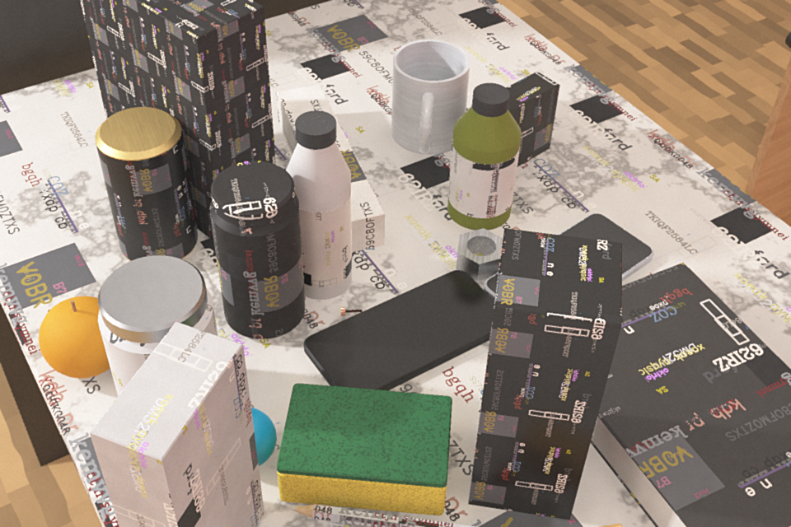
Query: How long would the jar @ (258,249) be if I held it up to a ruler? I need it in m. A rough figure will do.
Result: 0.14 meters
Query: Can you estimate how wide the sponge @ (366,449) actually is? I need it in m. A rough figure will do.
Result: 0.11 meters
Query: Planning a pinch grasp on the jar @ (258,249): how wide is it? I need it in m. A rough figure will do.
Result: 0.06 meters
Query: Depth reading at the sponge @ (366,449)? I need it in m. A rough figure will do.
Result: 0.67 meters
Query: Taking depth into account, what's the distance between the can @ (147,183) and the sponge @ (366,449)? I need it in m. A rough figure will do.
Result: 0.28 meters
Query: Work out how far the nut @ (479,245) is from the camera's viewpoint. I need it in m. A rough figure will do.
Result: 0.86 meters
